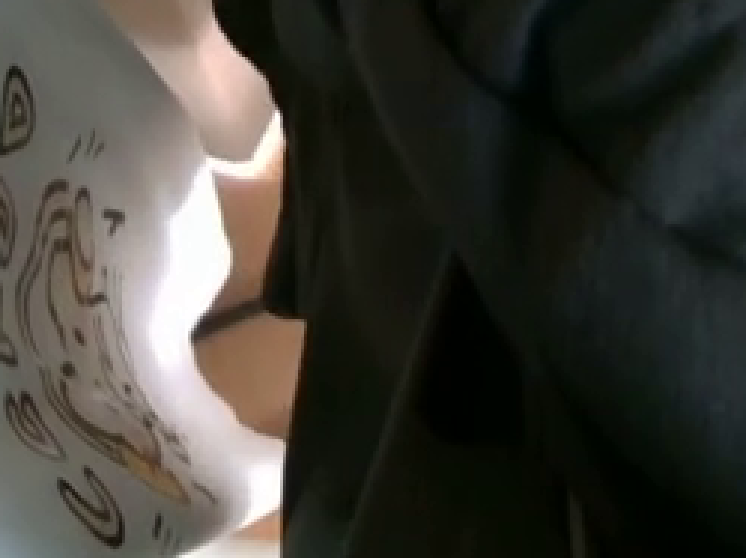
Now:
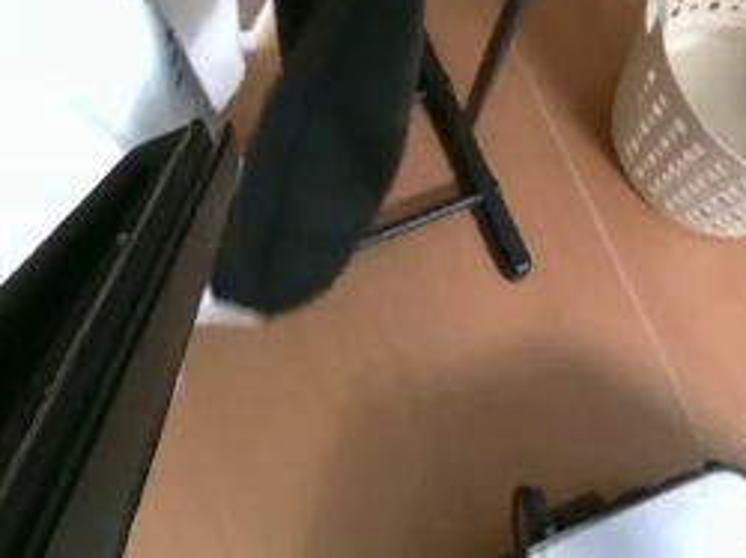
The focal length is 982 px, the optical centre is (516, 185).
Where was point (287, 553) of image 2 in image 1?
out of view
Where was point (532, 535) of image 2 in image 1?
out of view
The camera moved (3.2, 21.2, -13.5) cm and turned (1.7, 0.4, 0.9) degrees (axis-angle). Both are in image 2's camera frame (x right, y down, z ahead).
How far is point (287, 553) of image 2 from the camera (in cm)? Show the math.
Match in image 1: out of view, so can't triangulate
Depth by eye ≈ 109.1 cm
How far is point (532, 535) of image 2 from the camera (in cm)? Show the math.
Match in image 1: out of view, so can't triangulate
Depth by eye ≈ 103.0 cm
